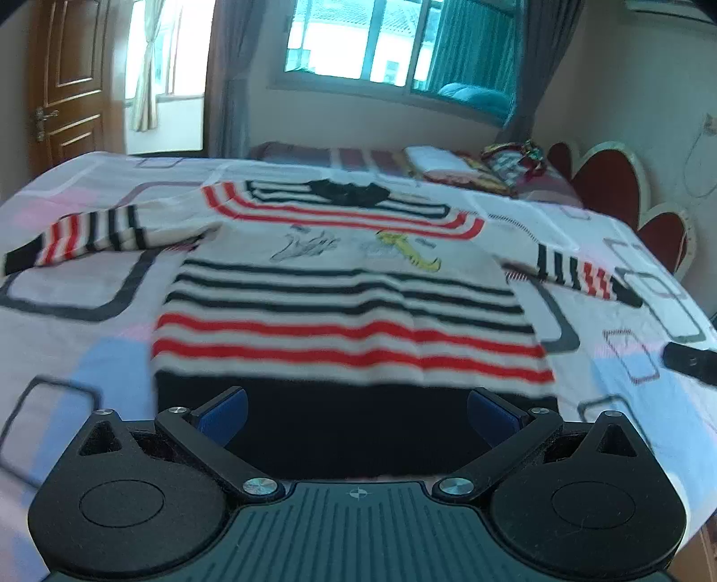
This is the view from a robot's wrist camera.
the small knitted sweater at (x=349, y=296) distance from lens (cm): 39.2
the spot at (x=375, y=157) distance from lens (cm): 188.6
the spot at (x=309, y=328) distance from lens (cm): 34.3
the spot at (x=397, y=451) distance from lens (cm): 26.1
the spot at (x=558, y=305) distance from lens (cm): 47.8
